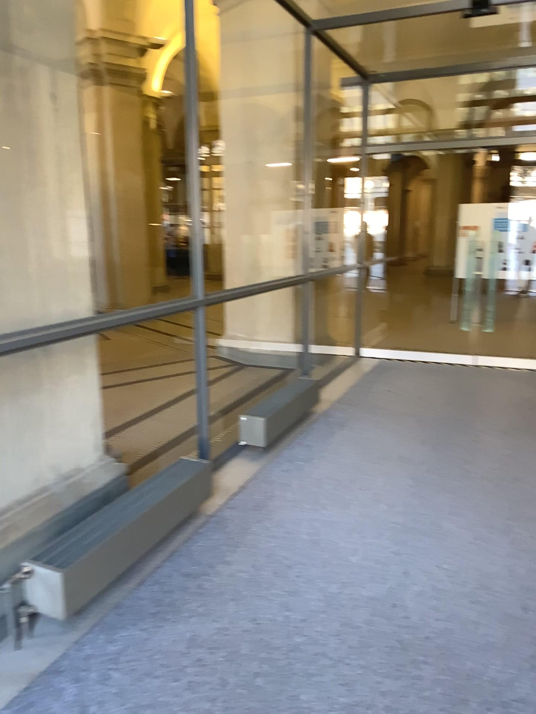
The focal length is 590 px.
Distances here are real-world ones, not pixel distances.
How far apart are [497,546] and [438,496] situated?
566mm

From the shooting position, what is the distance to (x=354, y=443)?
14.2 feet

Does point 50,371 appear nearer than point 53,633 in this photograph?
No

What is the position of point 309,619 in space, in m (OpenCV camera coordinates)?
(0.17, 1.08, 2.37)

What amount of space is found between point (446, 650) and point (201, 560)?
1.15 metres

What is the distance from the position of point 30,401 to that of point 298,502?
5.11 feet

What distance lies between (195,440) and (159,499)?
703 millimetres

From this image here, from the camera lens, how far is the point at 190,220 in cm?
345

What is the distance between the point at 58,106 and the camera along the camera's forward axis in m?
2.98

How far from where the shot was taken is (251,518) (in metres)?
3.20

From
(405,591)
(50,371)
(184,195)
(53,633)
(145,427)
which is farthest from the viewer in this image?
(145,427)

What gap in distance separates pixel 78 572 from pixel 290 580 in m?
0.91

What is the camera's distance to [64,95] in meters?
3.01

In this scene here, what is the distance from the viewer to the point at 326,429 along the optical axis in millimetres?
4613

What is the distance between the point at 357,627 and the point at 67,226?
2.38 metres

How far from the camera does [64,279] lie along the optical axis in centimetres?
311

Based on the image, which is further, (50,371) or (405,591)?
(50,371)

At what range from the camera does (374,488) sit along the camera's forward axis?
11.7ft

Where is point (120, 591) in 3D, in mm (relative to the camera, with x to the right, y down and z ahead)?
(-637, 1052, 2568)

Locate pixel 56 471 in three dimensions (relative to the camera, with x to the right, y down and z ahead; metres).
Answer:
(-1.11, 0.64, 3.12)

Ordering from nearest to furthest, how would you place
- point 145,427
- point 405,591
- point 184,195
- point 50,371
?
point 405,591, point 50,371, point 184,195, point 145,427

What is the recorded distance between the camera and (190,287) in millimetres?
3510
